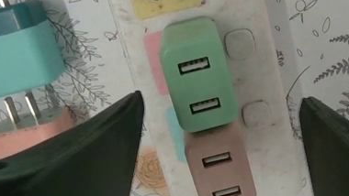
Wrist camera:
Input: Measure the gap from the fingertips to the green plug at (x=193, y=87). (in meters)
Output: 0.013 m
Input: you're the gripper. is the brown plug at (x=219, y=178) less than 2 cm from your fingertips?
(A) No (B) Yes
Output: A
